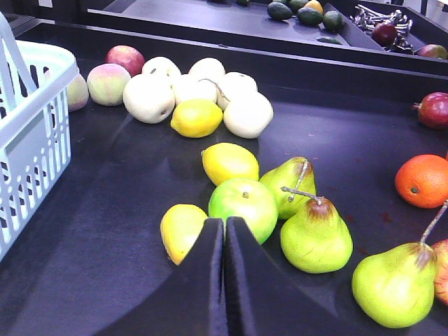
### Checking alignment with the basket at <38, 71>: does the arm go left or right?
Going by the photo, left.

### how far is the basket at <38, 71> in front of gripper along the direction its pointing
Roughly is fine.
Close to 35 centimeters.

